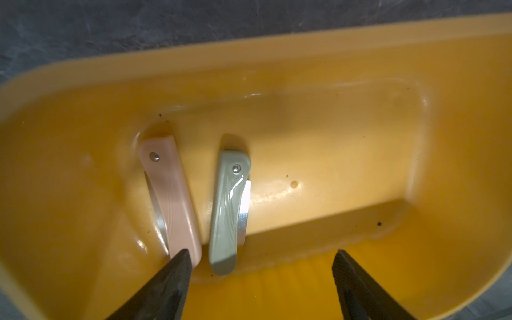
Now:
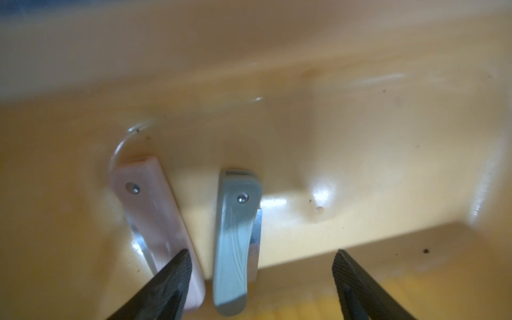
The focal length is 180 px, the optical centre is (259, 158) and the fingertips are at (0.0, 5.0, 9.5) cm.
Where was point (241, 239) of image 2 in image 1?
[234, 203]
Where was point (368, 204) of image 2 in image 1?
[331, 181]
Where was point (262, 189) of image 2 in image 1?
[251, 163]
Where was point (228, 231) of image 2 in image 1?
[224, 197]
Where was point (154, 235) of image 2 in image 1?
[166, 198]
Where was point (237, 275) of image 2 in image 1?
[230, 237]
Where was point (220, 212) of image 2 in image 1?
[218, 181]
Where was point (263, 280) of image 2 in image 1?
[249, 245]
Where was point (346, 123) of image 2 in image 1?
[311, 117]
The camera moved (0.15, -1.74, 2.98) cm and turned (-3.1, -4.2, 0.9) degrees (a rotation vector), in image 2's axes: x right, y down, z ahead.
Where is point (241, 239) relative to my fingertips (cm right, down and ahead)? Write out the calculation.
Same point in image 1: (234, 203)
Lens distortion: small
Without the rotation = (234, 203) rotated by (3.1, 4.2, -0.9) degrees = (248, 193)
Disparity in y = 193 - 239 = -46 px
Pixels from centre = 193 - 158 = 35 px
Depth = (focal length × move down - pixels from centre × move ahead) / disparity = (180 × (-1.74) - 35 × 2.98) / (-46) = (-313.2 - 104.3) / (-46) = -417.5 / (-46) = 9.1 cm
Right of the camera ≈ -0.9 cm
Down from the camera ≈ 3.8 cm
From the fingertips = (right, down, depth) - fingertips = (-0.9, 3.8, 9.1) - (0.0, 5.0, 9.5) = (-0.9, -1.2, -0.4) cm
Between the fingers? maybe
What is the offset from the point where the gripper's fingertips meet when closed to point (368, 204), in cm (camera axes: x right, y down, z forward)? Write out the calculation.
Same point in image 1: (331, 181)
Lens distortion: small
Without the rotation = (331, 181) rotated by (3.1, 4.2, -0.9) degrees = (347, 170)
Disparity in y = 170 - 204 = -34 px
Pixels from centre = 170 - 158 = 12 px
Depth = (focal length × move down - pixels from centre × move ahead) / disparity = (180 × (-1.74) - 12 × 2.98) / (-34) = (-313.2 - 35.76) / (-34) = -348.96 / (-34) = 10.3 cm
Right of the camera = (x - centre x) × depth / focal length = (368 - 259) × 10.3 / 180 = 6.2 cm
Down from the camera = (y - centre y) × depth / focal length = (204 - 158) × 10.3 / 180 = 2.6 cm
From the fingertips = (right, down, depth) - fingertips = (6.2, 2.6, 10.3) - (0.0, 5.0, 9.5) = (6.2, -2.4, 0.8) cm
Between the fingers? no
